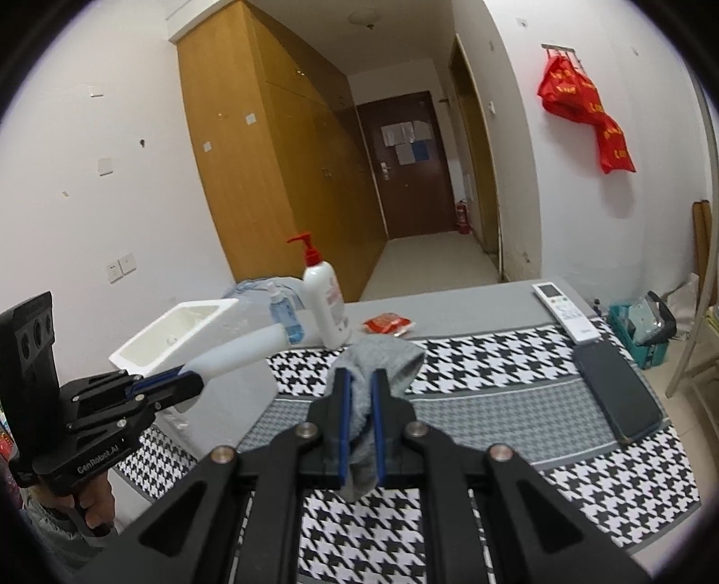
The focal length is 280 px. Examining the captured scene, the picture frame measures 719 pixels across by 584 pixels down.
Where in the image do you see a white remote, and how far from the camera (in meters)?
(565, 311), 0.355 meters

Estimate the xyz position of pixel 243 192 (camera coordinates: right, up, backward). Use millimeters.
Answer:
(-693, 669, -1432)

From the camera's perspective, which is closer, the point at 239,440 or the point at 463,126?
the point at 239,440

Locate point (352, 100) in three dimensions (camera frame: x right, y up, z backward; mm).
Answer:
(-99, 2823, -3027)

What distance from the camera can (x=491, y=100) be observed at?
46.59 inches

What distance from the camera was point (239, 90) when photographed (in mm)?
1108

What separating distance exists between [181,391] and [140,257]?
1.363 m

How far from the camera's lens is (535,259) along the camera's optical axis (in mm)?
1225

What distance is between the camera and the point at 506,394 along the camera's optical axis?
0.947ft

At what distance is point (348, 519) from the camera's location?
8.02 inches

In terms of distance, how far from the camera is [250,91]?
43.54 inches

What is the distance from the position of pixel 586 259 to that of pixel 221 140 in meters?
2.153

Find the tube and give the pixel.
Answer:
(238,353)

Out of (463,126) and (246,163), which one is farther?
(463,126)

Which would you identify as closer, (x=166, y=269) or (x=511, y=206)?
(x=166, y=269)

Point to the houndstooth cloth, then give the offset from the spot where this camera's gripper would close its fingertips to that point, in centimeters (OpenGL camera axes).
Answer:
(494,391), offset (16.5, -6.9, -17.0)

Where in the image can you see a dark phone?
[618, 398]

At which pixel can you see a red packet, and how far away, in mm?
(388,324), 456 mm

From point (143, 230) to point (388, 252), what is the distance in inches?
110.30

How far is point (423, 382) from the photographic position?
13.79 inches

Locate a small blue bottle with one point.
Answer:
(283, 317)

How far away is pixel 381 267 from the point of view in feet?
9.867

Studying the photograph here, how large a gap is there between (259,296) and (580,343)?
1.508 metres
